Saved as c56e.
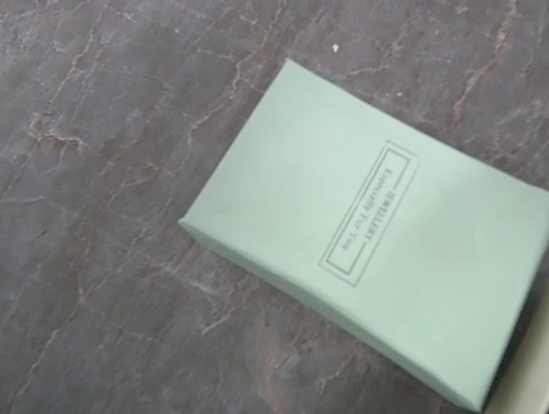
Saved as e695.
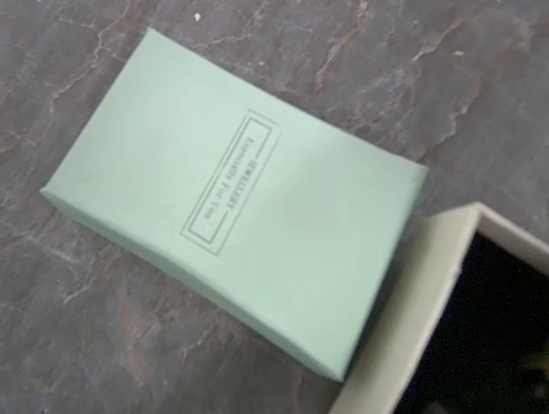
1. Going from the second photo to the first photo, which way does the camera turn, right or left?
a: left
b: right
a
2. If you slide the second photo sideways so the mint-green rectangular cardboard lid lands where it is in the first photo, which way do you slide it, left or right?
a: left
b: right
b
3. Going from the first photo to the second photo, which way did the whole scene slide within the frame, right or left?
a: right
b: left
b
